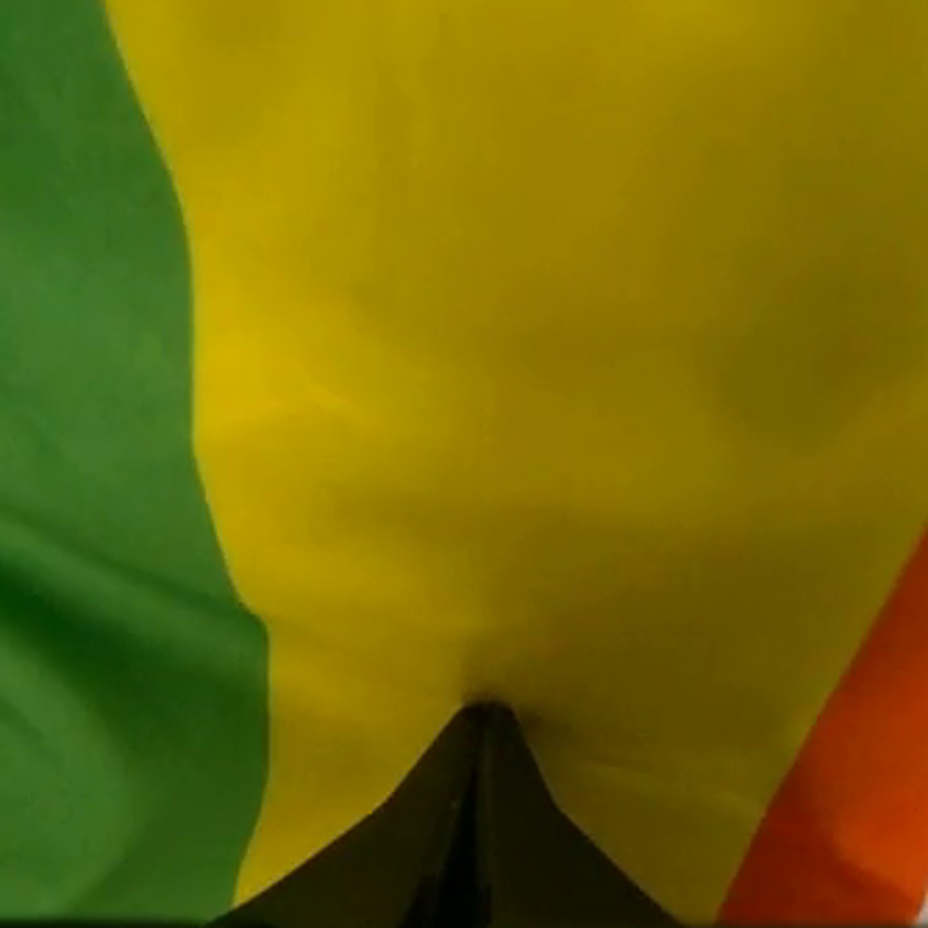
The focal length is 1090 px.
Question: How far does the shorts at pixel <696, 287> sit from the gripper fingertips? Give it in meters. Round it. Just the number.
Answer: 0.07

